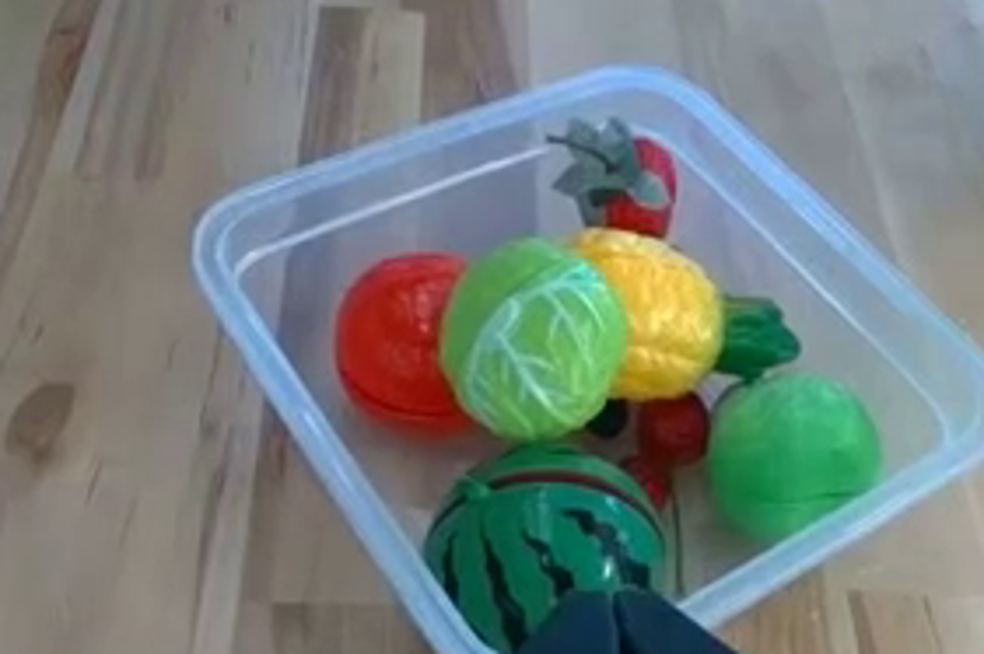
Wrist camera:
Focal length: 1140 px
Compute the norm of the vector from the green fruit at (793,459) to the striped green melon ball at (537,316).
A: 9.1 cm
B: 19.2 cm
A

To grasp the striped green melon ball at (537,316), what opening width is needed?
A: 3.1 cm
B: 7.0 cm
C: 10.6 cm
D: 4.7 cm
D

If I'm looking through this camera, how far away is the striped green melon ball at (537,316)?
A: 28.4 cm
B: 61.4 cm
A

